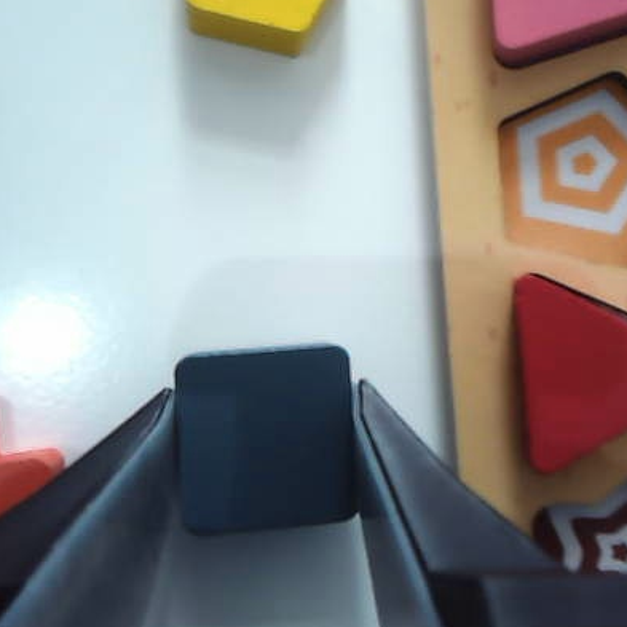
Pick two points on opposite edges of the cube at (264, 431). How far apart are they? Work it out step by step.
Physical span ≈ 2.9 cm
Opposite edges: (259, 349), (272, 529)
Span in the image = √((272 - 259)² + (529 - 349)²) = 180 px
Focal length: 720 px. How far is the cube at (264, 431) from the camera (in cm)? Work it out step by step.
Depth = focal length · physical span / span in the image = 720 · 2.9 / 180 = 11.6 cm
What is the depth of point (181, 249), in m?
0.151
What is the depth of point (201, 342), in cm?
15.0
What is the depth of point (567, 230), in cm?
14.5
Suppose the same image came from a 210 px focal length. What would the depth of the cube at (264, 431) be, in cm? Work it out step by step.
Depth = focal length · physical span / span in the image = 210 · 2.9 / 180 = 3.4 cm
